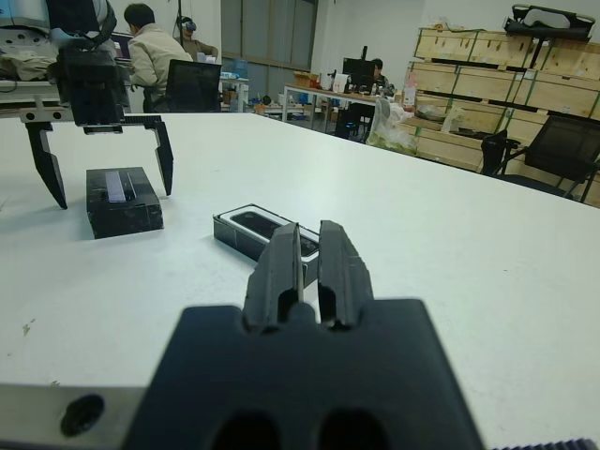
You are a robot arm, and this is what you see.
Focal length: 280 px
From the lens, the spot at [543, 352] is about 0.185m away.
The spot at [520, 62] has a depth from the camera of 2.293m.
From the viewpoint of this photo, the spot at [292, 211] is 0.331m away.
A string stretched from the spot at [16, 331] to the spot at [134, 140] would measure 0.463m.
The range from the camera to the spot at [134, 140] is 0.512m.
Along the optical axis, the spot at [375, 199] is offset behind the spot at [16, 331] by 0.255m.
The spot at [485, 159] lies at roughly 2.144m from the camera.
